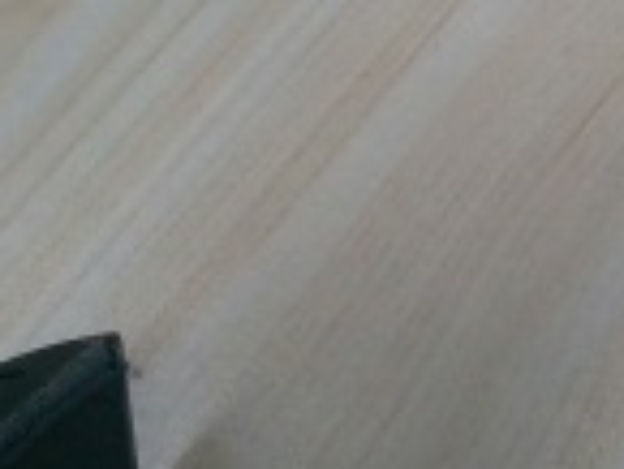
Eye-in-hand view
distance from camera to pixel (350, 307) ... 116 mm.
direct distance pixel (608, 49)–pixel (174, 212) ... 64 mm.
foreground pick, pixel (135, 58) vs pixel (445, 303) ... Pixel (445, 303).
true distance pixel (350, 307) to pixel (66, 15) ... 65 mm.
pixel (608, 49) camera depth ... 130 mm.
